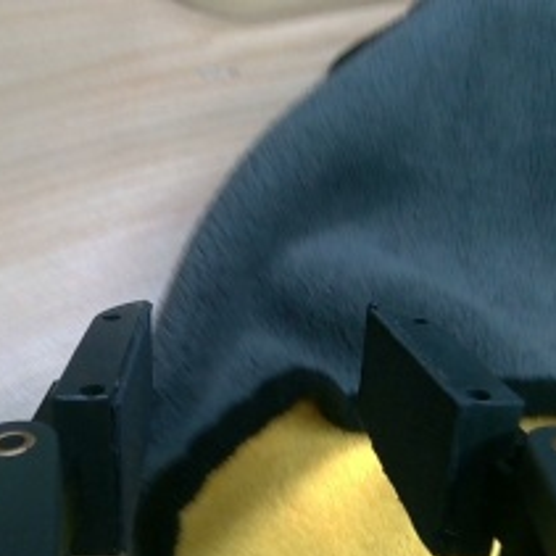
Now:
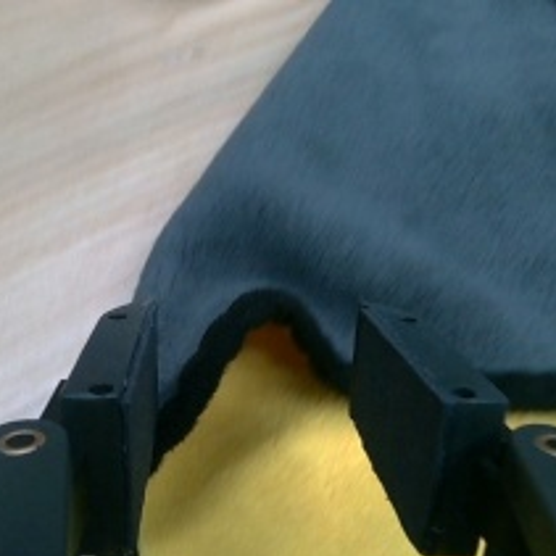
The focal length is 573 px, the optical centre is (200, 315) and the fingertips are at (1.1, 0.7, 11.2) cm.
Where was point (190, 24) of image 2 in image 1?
[228, 43]
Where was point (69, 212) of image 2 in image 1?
[107, 200]
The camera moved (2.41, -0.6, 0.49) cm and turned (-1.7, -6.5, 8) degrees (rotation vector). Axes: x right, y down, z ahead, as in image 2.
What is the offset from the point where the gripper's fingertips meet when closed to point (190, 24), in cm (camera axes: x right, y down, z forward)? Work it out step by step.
Same point in image 1: (228, 43)
Lens distortion: small
With the camera's turn undone = (228, 43) rotated by (1.7, 6.5, -8) degrees = (254, 14)
Disparity in x = 254 - 190 = 64 px
Pixels from centre = 254 - 200 = 54 px
Depth = (focal length * move right - pixels from centre * move ahead) / disparity = (573 * 2.41 - 54 * 0.49) / 64 = (1380.93 - 26.46) / 64 = 1354.47 / 64 = 21.2 cm
Right of the camera = (x - centre x) * depth / focal length = (190 - 200) * 21.2 / 573 = -0.4 cm
Down from the camera = (y - centre y) * depth / focal length = (24 - 315) * 21.2 / 573 = -10.8 cm
From the fingertips = (right, down, depth) - fingertips = (-0.4, -10.8, 21.2) - (1.1, 0.7, 11.2) = (-1.5, -11.5, 10.0) cm
Between the fingers? no
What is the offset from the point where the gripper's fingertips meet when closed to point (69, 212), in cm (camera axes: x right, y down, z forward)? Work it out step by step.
Same point in image 1: (107, 200)
Lens distortion: small
With the camera's turn undone = (107, 200) rotated by (1.7, 6.5, -8) degrees = (156, 193)
Disparity in x = 156 - 69 = 87 px
Pixels from centre = 156 - 200 = -44 px
Depth = (focal length * move right - pixels from centre * move ahead) / disparity = (573 * 2.41 - (-44) * 0.49) / 87 = (1380.93 - (-21.56)) / 87 = 1402.49 / 87 = 16.1 cm
Right of the camera = (x - centre x) * depth / focal length = (69 - 200) * 16.1 / 573 = -3.7 cm
Down from the camera = (y - centre y) * depth / focal length = (212 - 315) * 16.1 / 573 = -2.9 cm
From the fingertips = (right, down, depth) - fingertips = (-3.7, -2.9, 16.1) - (1.1, 0.7, 11.2) = (-4.8, -3.6, 4.9) cm
Between the fingers? no
